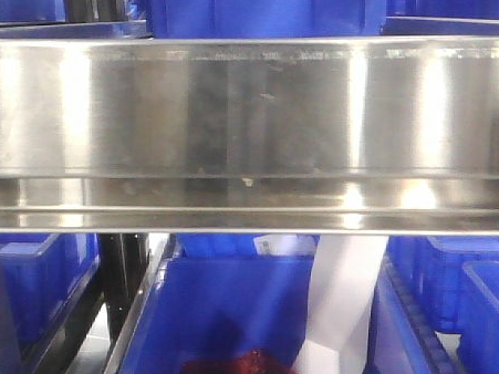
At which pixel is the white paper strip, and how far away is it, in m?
(349, 266), 0.847 m
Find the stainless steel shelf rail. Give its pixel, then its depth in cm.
(331, 134), 27.2 cm
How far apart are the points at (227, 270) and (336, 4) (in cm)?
44.4
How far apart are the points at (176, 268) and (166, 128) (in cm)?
65.1
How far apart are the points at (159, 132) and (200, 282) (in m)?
0.666
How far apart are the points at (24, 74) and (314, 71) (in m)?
0.143
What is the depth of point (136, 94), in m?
0.272
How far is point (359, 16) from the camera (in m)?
0.745
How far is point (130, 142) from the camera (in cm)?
27.7
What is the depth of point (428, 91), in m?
0.265
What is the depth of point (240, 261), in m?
0.894
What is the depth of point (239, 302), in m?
0.907
